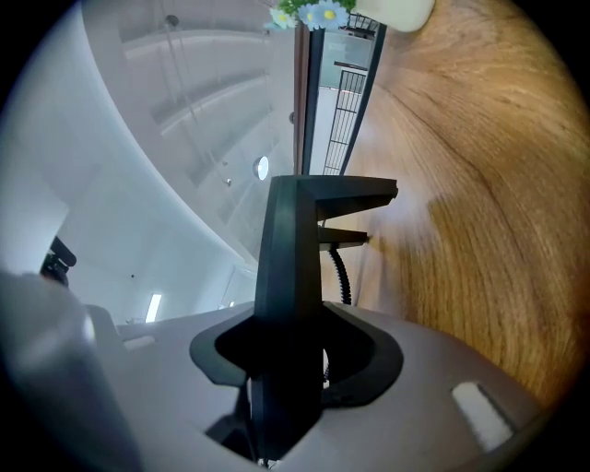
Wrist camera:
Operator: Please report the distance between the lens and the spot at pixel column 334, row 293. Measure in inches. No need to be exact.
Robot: Maybe 12in.
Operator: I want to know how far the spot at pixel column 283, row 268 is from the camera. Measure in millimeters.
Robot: 90mm or so.
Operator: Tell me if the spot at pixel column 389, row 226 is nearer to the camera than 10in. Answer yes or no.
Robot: yes
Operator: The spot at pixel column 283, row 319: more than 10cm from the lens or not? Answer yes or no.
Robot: no
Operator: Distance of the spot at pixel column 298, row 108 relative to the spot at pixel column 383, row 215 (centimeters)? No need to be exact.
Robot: approx 50cm
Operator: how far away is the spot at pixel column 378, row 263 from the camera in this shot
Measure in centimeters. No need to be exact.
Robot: Somewhere near 14cm.
